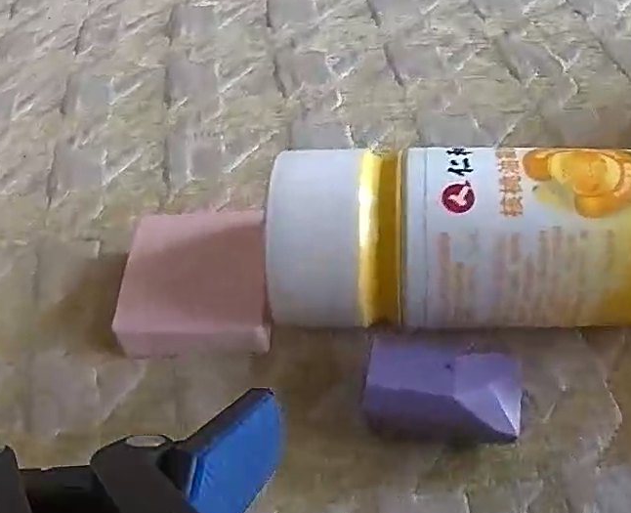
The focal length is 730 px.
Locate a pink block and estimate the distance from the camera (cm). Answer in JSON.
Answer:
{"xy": [189, 281], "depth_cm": 19.8}

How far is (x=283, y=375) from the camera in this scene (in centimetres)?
18.8

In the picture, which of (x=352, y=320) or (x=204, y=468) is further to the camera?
(x=352, y=320)

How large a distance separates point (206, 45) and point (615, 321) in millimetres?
200

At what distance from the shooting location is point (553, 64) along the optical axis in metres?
0.26

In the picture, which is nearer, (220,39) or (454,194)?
(454,194)

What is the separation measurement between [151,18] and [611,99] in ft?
0.66

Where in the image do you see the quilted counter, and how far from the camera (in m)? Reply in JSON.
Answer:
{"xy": [185, 14], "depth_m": 0.311}

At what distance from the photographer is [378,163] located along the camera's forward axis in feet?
0.57

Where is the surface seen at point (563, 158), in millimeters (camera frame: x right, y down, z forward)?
(59, -23, 166)

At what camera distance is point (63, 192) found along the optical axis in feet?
0.80

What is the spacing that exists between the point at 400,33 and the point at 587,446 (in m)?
0.18

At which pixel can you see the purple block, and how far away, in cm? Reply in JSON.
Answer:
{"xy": [439, 390], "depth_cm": 16.2}

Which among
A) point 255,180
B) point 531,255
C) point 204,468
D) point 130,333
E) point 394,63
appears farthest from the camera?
point 394,63

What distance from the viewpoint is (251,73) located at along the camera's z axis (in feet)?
0.91

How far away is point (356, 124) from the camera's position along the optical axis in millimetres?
251

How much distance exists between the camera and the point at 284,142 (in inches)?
9.74

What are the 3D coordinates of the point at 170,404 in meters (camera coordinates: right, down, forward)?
(-0.039, 0.038, 0.186)

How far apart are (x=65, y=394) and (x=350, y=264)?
89 millimetres

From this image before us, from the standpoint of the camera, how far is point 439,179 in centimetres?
16.5
